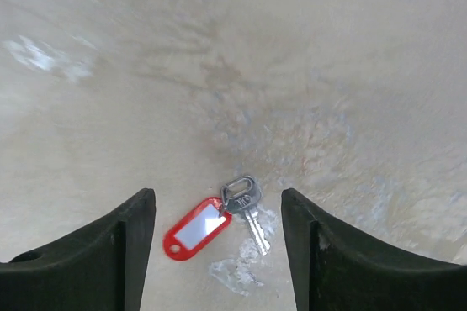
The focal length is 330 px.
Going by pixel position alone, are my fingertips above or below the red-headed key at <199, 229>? above
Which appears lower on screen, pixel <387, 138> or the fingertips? the fingertips
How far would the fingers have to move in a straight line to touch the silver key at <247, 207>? 0.059 metres
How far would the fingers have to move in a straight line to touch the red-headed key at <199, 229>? 0.060 metres
